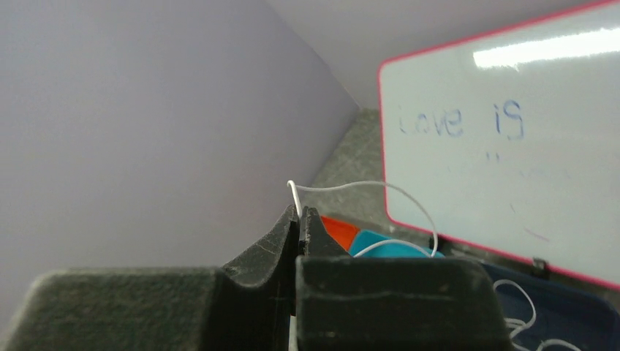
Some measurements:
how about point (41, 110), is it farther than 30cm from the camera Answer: yes
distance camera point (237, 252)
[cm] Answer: 84.7cm
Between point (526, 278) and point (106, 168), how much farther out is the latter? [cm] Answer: 26.2cm
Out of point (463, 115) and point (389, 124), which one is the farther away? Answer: point (389, 124)
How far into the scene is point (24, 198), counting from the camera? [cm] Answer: 59.2cm
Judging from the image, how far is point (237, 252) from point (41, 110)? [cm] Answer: 51.7cm
